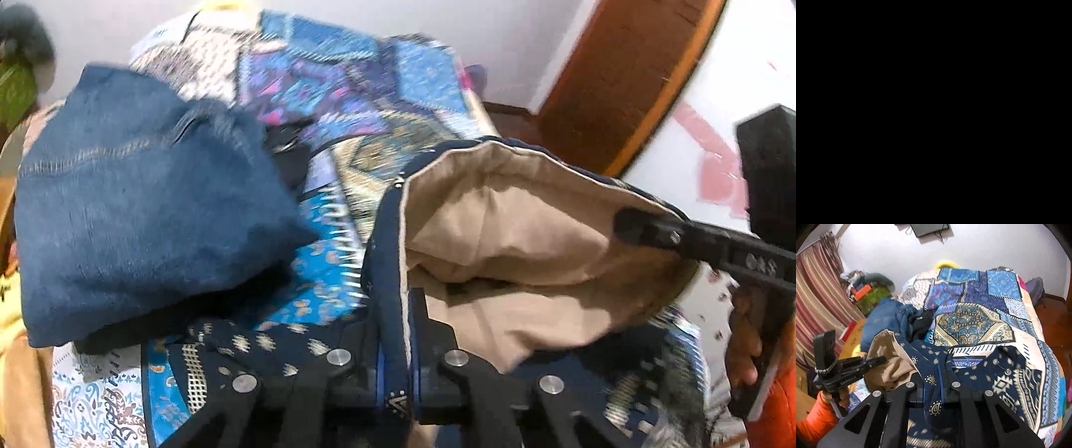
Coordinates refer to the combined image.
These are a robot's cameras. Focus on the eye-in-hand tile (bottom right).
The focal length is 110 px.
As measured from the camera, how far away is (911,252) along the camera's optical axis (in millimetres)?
1033

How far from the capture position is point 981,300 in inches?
15.27

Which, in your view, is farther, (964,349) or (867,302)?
(867,302)

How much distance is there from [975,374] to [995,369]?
42mm

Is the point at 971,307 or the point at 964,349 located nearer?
the point at 964,349

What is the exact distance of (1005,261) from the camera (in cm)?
78.6

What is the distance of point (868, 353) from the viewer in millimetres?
200

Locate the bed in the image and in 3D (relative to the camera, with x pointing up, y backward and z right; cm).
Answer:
(977,320), at (4.7, -26.5, 12.5)

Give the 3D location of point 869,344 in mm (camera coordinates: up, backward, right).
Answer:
(-22, -339, -220)

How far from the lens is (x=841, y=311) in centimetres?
128.3

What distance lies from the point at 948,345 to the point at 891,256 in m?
1.54

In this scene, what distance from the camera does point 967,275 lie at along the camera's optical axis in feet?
1.68

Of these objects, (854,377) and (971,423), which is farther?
(854,377)

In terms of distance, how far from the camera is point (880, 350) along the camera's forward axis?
0.21 meters

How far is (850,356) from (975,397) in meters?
0.85

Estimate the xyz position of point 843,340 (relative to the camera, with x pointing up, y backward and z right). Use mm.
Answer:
(-22, -903, -991)

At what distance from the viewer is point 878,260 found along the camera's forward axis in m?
1.15

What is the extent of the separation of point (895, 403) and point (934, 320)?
0.34m
